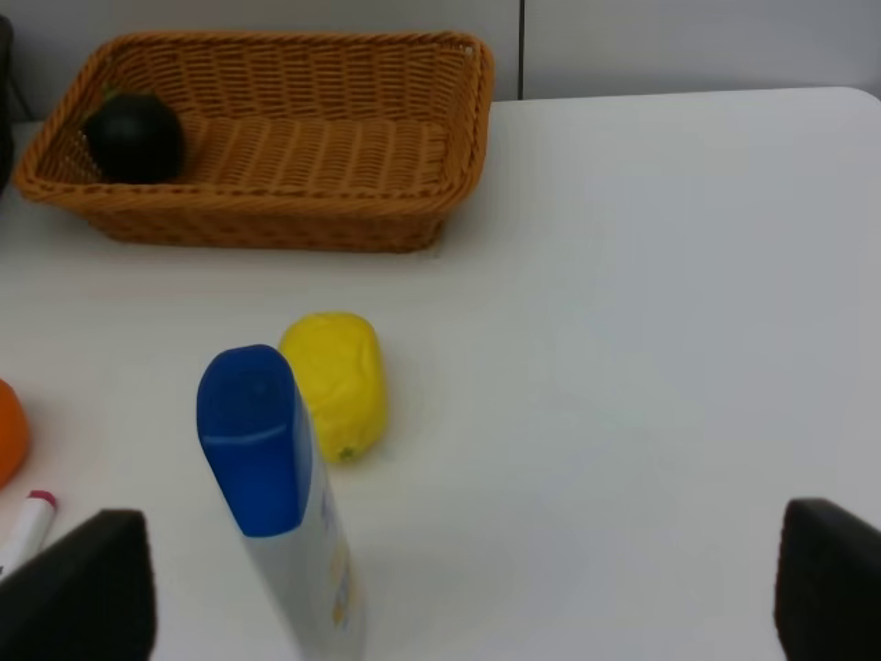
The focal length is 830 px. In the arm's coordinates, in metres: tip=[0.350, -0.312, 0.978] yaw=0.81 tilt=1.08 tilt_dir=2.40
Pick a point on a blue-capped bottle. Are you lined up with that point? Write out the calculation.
Blue-capped bottle: at (252, 416)
Going straight down, the gripper lands: below the picture
Error right in the picture ≈ -0.064 m
Error up in the picture ≈ 0.089 m
Picture right, in the arm's axes = (cos(yaw), sin(yaw)) = (cos(0.81), sin(0.81)) = (0.689, 0.724)
Picture up, in the arm's axes = (-sin(yaw), cos(yaw)) = (-0.724, 0.689)
Move = error right × picture right + error up × picture up = -0.064 × (0.689, 0.724) + 0.089 × (-0.724, 0.689) = (-0.109, 0.015) m
Goal = tip + move = (0.350, -0.312) + (-0.109, 0.015) = (0.241, -0.297) m
Distance to move = √((-0.109)² + 0.015²) = 0.110 m
Lined up (within 0.02 m)? 0.110 ≥ 0.02, so no
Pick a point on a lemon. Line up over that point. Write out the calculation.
Lemon: at (332, 347)
Going straight down, the gripper lands: below the picture
Error right in the picture ≈ -0.069 m
Error up in the picture ≈ 0.216 m
Picture right, in the arm's axes = (cos(yaw), sin(yaw)) = (cos(0.81), sin(0.81)) = (0.689, 0.724)
Picture up, in the arm's axes = (-sin(yaw), cos(yaw)) = (-0.724, 0.689)
Move = error right × picture right + error up × picture up = -0.069 × (0.689, 0.724) + 0.216 × (-0.724, 0.689) = (-0.204, 0.099) m
Goal = tip + move = (0.350, -0.312) + (-0.204, 0.099) = (0.146, -0.213) m
Distance to move = √((-0.204)² + 0.099²) = 0.227 m
Already lined up (within 0.02 m)? 0.227 ≥ 0.02, so no
